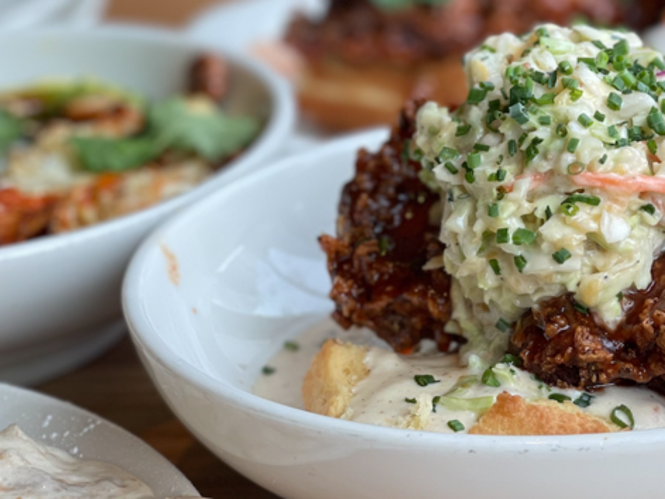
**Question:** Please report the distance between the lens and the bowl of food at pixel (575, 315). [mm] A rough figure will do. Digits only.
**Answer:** 504

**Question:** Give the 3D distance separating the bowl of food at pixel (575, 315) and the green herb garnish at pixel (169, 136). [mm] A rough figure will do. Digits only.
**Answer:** 190

